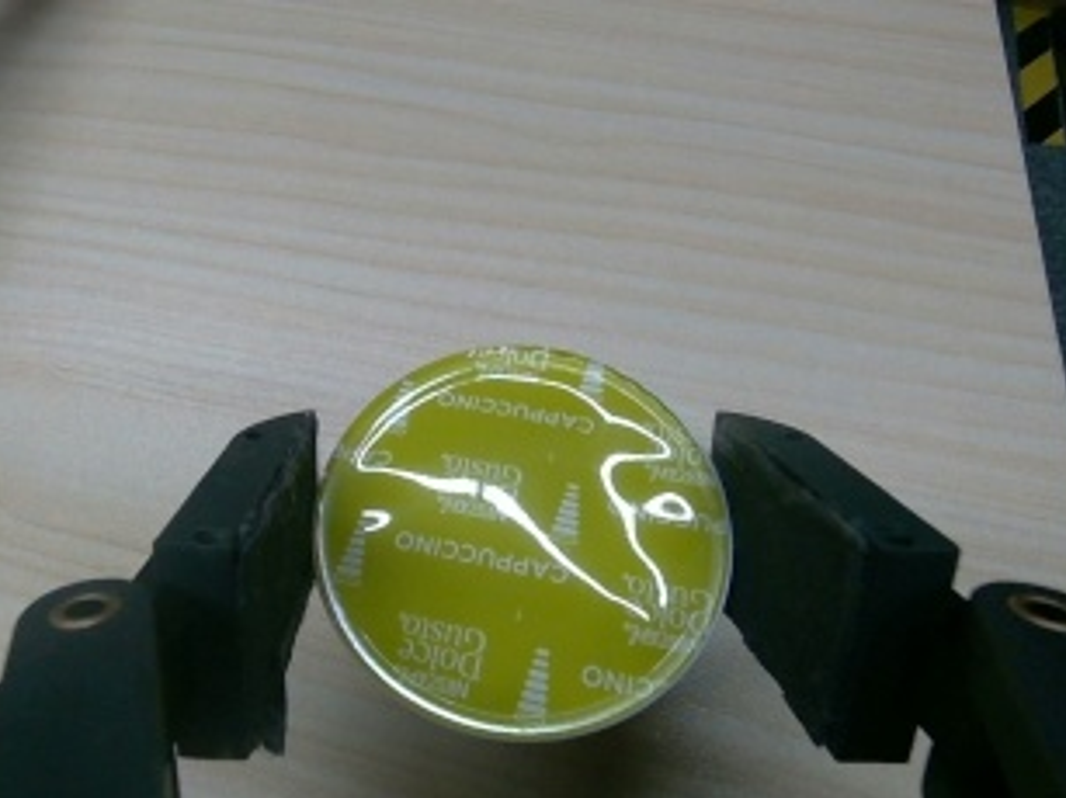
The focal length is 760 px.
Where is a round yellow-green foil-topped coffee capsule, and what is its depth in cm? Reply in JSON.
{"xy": [522, 529], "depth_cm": 8.1}
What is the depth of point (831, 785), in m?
0.112
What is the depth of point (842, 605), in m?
0.069
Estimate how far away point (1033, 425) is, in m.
0.140
